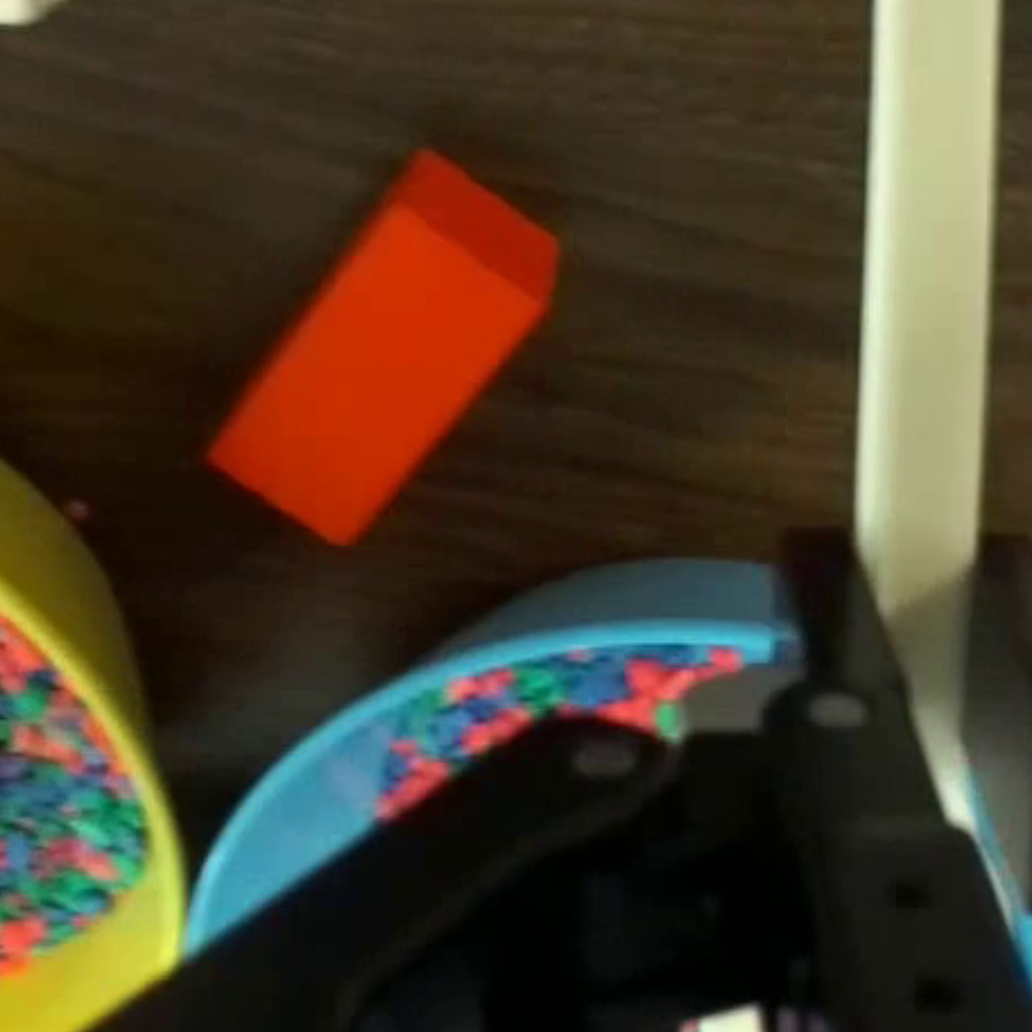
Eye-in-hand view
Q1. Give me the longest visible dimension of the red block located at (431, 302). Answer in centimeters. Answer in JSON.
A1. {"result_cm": 6.5}

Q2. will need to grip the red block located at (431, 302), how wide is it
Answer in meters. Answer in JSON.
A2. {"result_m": 0.030}

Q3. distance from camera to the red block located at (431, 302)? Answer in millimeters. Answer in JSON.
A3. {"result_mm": 267}

